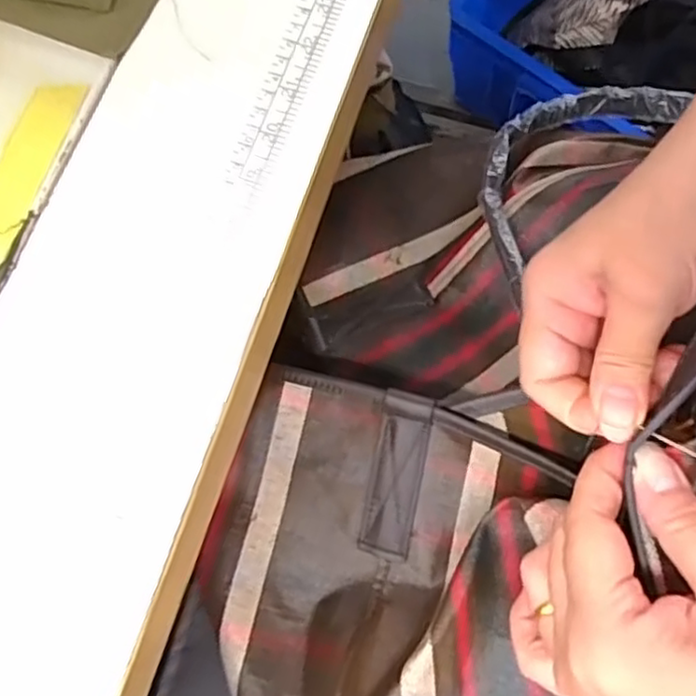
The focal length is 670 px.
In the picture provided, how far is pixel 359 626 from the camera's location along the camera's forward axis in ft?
1.095

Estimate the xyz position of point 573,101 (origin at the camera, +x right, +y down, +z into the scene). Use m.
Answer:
(0.139, -0.151, 0.386)

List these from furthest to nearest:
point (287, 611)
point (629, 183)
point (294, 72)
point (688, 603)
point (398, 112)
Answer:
point (398, 112), point (287, 611), point (294, 72), point (629, 183), point (688, 603)

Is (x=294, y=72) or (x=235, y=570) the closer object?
(x=294, y=72)

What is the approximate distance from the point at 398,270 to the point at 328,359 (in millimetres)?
72

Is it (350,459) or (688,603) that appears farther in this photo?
(350,459)

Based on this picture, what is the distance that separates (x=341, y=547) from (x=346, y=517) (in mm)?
15

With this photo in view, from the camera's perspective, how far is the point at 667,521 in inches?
9.06

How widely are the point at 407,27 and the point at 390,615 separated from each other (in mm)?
854

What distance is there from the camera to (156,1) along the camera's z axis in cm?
33.0

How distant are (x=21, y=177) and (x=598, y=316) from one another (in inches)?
10.29

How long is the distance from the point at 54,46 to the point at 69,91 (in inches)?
1.07

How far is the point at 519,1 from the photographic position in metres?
0.794

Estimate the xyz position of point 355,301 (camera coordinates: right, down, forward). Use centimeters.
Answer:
(0.6, -3.0, 42.2)

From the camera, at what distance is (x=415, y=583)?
33.9cm

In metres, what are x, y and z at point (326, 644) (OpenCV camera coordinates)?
(-0.008, 0.137, 0.337)

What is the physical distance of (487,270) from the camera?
0.385m

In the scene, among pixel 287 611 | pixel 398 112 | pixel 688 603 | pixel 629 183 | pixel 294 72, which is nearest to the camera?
pixel 688 603

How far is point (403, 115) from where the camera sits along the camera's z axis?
0.534 m

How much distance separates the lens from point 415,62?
3.254 feet

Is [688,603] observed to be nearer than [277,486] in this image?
Yes

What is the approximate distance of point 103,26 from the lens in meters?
0.325

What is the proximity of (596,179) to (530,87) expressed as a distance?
467 mm
